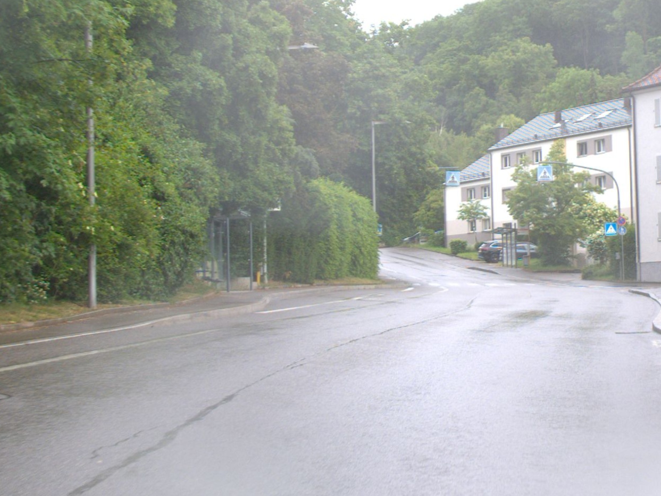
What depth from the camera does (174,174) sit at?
1320 inches

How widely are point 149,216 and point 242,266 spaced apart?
25090 mm

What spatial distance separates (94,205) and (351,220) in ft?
147

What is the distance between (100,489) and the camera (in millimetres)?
10506

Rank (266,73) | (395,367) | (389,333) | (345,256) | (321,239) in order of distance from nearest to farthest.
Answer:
(395,367)
(389,333)
(266,73)
(321,239)
(345,256)

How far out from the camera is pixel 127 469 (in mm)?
11124

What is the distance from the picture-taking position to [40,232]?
29.2m

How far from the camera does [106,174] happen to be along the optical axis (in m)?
32.3

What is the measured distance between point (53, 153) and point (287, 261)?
34.9 metres

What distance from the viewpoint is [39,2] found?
2709 centimetres

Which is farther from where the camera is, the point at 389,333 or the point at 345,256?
the point at 345,256

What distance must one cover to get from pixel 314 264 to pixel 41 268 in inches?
1499

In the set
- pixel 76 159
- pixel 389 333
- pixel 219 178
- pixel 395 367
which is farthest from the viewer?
pixel 219 178

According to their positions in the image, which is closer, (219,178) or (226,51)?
(219,178)

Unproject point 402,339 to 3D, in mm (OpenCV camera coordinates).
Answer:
(985, 1231, 24779)

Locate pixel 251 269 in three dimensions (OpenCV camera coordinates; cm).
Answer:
(-254, 68, 5882)

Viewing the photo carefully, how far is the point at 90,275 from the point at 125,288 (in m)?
0.91

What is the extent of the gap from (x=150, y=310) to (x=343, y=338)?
7820mm

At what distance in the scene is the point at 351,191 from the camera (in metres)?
77.0

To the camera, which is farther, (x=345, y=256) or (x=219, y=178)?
(x=345, y=256)

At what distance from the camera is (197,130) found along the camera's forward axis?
1660 inches

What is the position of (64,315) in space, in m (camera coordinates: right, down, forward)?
(-4.28, 1.09, 29.49)

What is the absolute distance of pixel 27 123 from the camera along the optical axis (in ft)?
91.6
